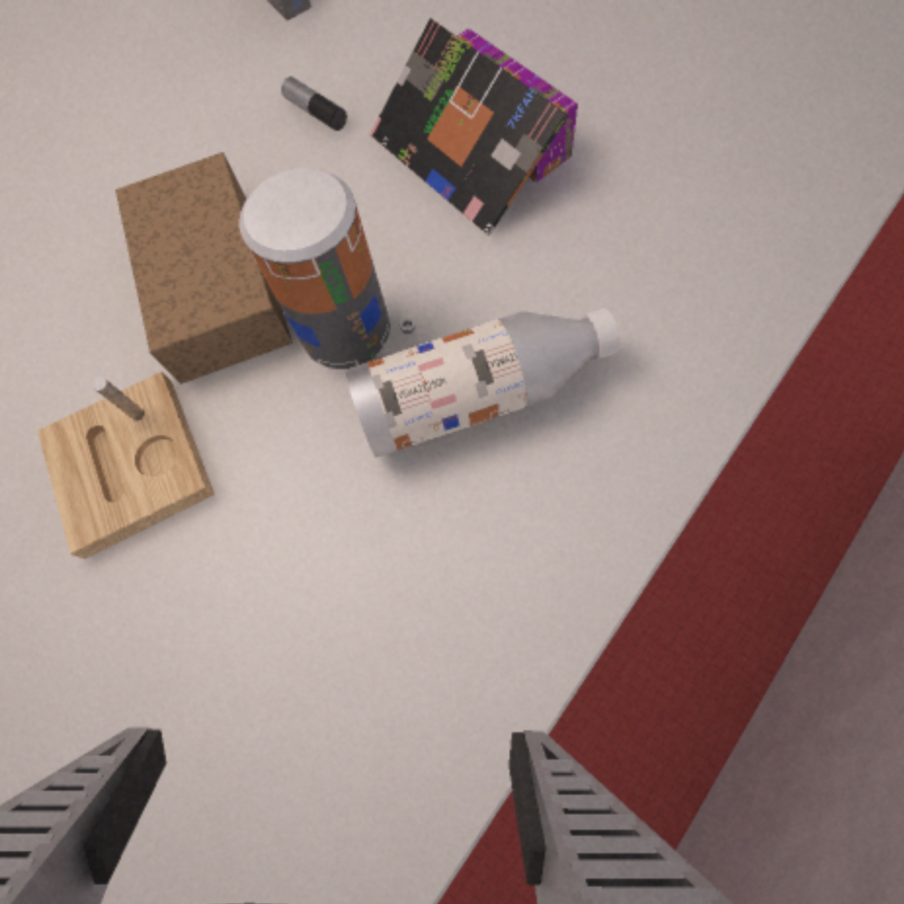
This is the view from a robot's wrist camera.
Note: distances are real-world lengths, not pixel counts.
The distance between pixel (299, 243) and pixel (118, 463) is 202 millimetres.
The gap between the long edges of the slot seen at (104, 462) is 14 millimetres.
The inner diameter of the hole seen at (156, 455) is 30 millimetres.
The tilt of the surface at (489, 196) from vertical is 52°.
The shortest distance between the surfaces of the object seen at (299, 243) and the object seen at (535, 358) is 22 millimetres.
